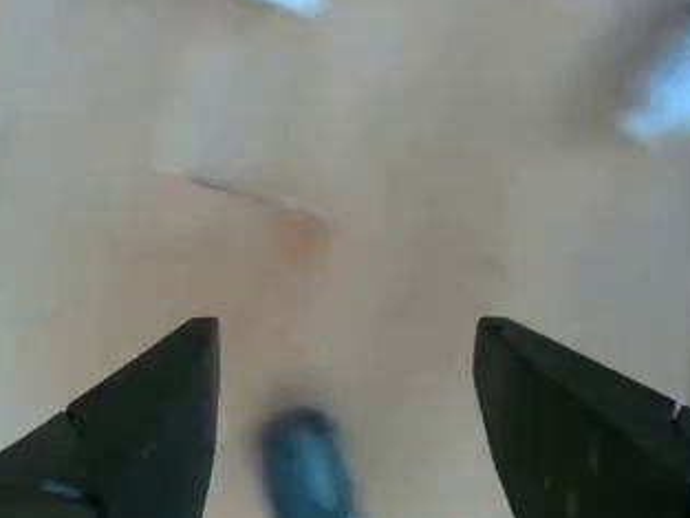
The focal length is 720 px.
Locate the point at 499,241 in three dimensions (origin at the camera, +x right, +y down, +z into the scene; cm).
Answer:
(3.4, -0.4, 16.3)

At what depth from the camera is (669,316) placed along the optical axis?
16.7cm

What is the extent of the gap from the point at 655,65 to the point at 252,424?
0.121 metres

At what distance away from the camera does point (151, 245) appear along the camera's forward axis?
15.9cm

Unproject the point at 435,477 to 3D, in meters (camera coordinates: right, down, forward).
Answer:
(0.020, 0.050, 0.168)

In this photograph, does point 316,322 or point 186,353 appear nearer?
point 186,353

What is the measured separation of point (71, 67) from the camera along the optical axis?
0.507 ft

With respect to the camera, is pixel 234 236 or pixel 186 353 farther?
pixel 234 236

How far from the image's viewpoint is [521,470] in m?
0.098

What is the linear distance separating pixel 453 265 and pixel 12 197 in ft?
0.329

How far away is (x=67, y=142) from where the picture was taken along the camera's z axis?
0.511 feet

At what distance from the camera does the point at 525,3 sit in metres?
0.159

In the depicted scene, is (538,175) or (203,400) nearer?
(203,400)

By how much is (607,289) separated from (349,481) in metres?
0.072

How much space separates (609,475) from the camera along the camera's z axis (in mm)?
77

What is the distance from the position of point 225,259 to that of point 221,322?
0.015m

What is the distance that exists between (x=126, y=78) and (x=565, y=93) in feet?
0.319

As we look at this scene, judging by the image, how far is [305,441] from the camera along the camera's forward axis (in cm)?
15.8

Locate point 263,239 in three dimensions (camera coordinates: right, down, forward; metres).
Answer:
(-0.019, -0.005, 0.160)

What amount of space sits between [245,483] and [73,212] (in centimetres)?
7.3

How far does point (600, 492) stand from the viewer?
0.079 meters
